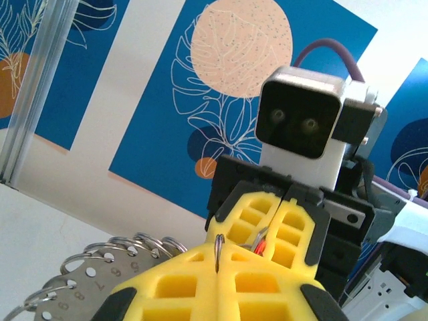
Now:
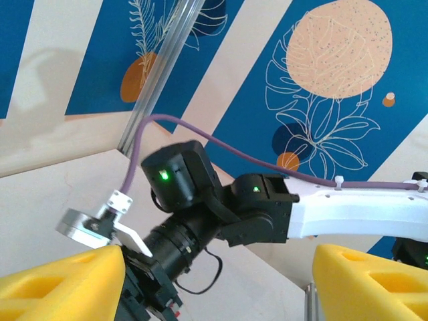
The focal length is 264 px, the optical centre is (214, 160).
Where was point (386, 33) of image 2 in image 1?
[285, 30]
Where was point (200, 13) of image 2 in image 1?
[80, 1]
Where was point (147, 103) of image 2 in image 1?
[28, 115]
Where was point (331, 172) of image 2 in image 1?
hidden
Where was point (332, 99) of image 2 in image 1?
[243, 99]
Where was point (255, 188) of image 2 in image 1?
moved
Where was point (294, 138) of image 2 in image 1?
[210, 142]
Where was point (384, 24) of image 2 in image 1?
[283, 21]
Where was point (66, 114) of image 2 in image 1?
out of view
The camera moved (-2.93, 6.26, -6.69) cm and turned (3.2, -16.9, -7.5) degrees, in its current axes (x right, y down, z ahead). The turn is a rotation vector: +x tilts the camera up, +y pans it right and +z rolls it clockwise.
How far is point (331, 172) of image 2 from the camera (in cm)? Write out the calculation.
In image 1: hidden, so can't triangulate
Depth by eye ≈ 70.4 cm
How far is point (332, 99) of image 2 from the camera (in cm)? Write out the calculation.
In image 1: (243, 99)
Lens distortion: small
With the camera's turn undone = (243, 99) rotated by (-3.2, 16.9, 7.5) degrees = (334, 120)
Shift in y = 120 − 99 = 21 px
Pixels from centre = 120 − 160 = -40 px
Depth = (focal length × move down − pixels from centre × move ahead) / shift = (264 × 6.26 − (-40) × (-6.69)) / 21 = (1652.64 − 267.6) / 21 = 1385.04 / 21 = 66.0 cm
